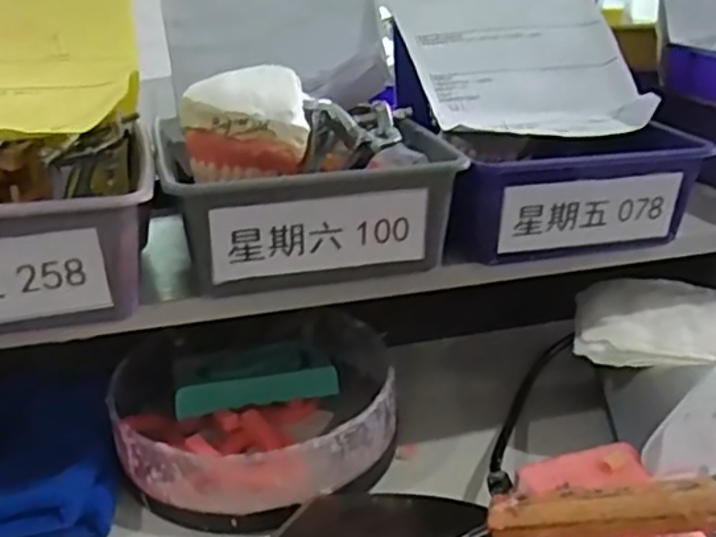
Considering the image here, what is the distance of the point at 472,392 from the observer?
57.2cm

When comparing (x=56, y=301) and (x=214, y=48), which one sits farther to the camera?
(x=214, y=48)

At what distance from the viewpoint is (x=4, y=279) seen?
33.9 cm

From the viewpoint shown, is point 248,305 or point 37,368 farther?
point 37,368

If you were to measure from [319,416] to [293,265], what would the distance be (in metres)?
0.163

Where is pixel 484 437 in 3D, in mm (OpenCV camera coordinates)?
(88, 117, 515)

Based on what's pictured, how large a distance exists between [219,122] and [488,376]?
0.320 meters

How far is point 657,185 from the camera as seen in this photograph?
0.434 metres

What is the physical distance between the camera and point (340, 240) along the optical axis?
0.389 meters

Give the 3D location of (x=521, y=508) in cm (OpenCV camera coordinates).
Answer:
(7.1, 10.4, 32.0)

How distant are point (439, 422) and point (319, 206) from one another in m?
0.225

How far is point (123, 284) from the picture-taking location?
35.7cm

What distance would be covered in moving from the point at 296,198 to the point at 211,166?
0.054 meters

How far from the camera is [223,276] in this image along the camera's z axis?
379mm

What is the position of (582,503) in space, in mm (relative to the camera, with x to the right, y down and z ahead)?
(95, 99, 313)

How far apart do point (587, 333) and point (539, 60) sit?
18.6 centimetres

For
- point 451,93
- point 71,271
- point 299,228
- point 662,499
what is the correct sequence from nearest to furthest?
point 662,499 → point 71,271 → point 299,228 → point 451,93

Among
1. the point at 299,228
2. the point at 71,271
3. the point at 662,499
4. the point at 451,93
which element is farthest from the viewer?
the point at 451,93

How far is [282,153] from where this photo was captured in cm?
38.9

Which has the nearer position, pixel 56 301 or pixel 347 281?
pixel 56 301

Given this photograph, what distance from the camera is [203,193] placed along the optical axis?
0.363m

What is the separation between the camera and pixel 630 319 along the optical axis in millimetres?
500

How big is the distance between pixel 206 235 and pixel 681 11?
1.542 ft
